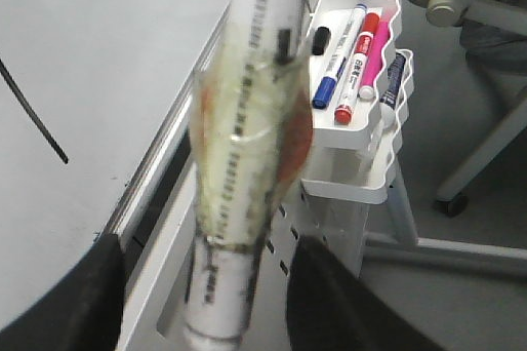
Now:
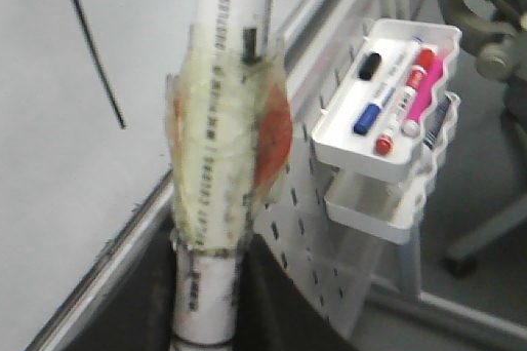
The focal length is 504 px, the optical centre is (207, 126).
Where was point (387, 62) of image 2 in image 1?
[335, 33]
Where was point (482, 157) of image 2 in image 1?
[456, 96]
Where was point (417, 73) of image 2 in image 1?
[365, 38]
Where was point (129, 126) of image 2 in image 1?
[71, 160]
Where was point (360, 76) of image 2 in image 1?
[313, 52]
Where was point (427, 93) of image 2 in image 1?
[377, 56]
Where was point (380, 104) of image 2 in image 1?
[335, 75]
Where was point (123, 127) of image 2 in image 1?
[66, 161]
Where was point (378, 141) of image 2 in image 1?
[337, 112]
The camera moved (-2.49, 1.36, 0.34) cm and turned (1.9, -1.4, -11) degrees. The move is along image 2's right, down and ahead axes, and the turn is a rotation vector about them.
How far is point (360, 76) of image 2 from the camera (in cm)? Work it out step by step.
Match in image 1: (313, 52)
Lens distortion: small
Corrected for the turn = (313, 52) rotated by (-1.9, 1.4, 11) degrees = (336, 91)
Disparity in x = 336 − 360 = -24 px
Pixels from centre = 336 − 207 = 129 px
Depth = (focal length × move right − pixels from centre × move ahead) / disparity = (504 × (-2.49) − 129 × 0.34) / (-24) = (-1254.96 − 43.86) / (-24) = -1298.82 / (-24) = 54.1 cm
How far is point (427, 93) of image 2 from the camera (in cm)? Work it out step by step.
Match in image 1: (377, 56)
Lens distortion: small
Corrected for the turn = (377, 56) rotated by (-1.9, 1.4, 11) degrees = (399, 107)
Disparity in x = 399 − 427 = -28 px
Pixels from centre = 399 − 207 = 192 px
Depth = (focal length × move right − pixels from centre × move ahead) / disparity = (504 × (-2.49) − 192 × 0.34) / (-28) = (-1254.96 − 65.28) / (-28) = -1320.24 / (-28) = 47.2 cm
